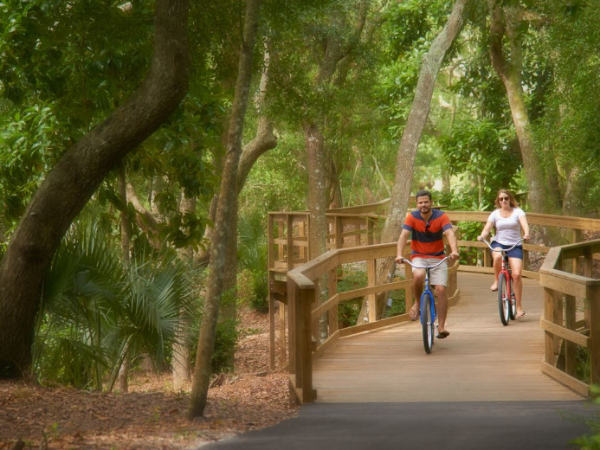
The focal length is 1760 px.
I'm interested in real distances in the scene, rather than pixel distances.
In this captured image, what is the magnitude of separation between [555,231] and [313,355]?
20807 mm

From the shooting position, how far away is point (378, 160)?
76.3 metres

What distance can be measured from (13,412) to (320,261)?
5247mm

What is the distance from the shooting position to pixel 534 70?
4430cm

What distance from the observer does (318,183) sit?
123ft

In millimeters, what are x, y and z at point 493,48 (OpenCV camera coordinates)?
(4578, -4199, 41777)

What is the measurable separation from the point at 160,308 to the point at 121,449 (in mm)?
7654

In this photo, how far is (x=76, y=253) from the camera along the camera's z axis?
17300mm

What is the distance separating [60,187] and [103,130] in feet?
2.17

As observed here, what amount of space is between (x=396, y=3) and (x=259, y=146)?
217 inches

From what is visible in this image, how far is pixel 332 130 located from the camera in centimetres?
3937

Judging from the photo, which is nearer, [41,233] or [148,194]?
[41,233]

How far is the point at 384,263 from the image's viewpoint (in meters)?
32.8

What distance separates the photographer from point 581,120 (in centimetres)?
2512

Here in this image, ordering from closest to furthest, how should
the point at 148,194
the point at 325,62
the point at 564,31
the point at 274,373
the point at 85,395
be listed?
the point at 85,395 < the point at 564,31 < the point at 274,373 < the point at 325,62 < the point at 148,194

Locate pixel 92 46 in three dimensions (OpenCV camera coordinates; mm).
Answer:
(-2427, -2088, 20614)

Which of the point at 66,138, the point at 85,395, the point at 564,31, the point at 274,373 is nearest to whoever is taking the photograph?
the point at 85,395

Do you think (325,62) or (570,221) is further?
(325,62)

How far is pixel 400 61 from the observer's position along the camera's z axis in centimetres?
4470

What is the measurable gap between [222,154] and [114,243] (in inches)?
62.7

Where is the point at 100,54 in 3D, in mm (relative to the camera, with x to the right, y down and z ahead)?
(-2208, -1896, 19565)

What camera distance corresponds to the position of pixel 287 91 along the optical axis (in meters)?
29.9

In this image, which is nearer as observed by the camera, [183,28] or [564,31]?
[183,28]
